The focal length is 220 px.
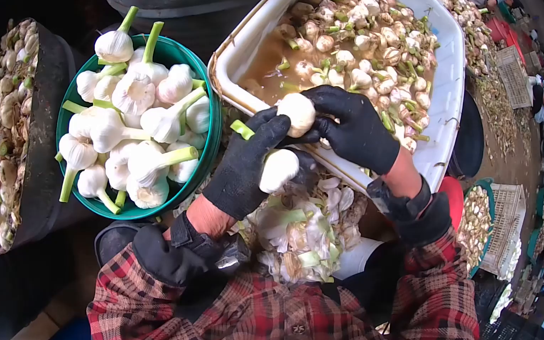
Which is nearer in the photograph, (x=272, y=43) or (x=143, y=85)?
(x=143, y=85)

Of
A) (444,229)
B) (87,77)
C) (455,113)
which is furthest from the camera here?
(455,113)

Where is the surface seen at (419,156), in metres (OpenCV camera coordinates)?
(0.360, -0.032, 0.445)

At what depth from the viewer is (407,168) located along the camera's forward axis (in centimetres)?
22.0

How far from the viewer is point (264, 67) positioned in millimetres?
425

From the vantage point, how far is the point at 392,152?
220 millimetres

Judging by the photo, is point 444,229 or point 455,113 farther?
point 455,113

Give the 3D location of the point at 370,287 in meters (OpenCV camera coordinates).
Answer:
(0.206, 0.240, 0.369)

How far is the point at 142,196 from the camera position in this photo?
291mm

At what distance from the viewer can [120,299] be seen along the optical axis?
16.5 centimetres

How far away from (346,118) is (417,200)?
0.430ft

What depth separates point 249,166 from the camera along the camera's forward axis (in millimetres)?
207

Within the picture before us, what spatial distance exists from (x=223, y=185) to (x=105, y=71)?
31.3 cm

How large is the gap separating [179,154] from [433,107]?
0.622m

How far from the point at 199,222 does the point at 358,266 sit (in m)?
0.408

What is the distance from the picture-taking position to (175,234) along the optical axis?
206mm

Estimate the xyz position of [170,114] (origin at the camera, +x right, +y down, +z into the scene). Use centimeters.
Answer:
(-12.9, -7.0, 25.0)

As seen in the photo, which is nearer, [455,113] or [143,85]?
[143,85]

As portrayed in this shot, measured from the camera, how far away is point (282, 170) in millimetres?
222

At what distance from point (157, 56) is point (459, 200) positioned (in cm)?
93.4

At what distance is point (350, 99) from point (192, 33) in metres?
0.462

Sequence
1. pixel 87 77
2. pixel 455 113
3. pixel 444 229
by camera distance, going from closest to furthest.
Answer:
pixel 444 229 → pixel 87 77 → pixel 455 113

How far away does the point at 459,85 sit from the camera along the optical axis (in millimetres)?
392
